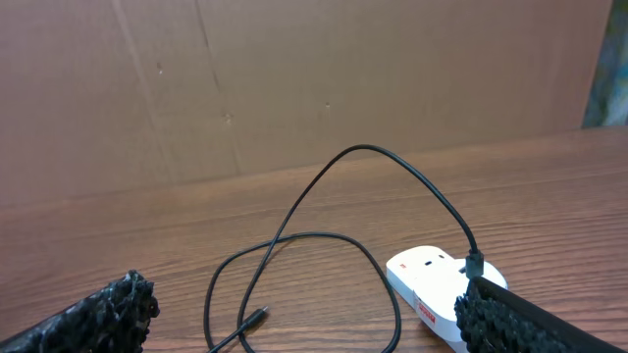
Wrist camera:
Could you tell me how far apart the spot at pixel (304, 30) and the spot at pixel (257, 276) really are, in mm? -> That's roughly 404 millimetres.
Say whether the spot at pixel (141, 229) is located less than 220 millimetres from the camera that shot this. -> No.
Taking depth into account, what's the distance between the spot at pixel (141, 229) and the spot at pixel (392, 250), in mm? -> About 393 millimetres apart.
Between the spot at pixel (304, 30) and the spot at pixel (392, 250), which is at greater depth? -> It would be the spot at pixel (304, 30).
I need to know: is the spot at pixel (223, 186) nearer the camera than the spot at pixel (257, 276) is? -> No.
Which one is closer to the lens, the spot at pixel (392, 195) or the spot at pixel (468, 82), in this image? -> It's the spot at pixel (392, 195).
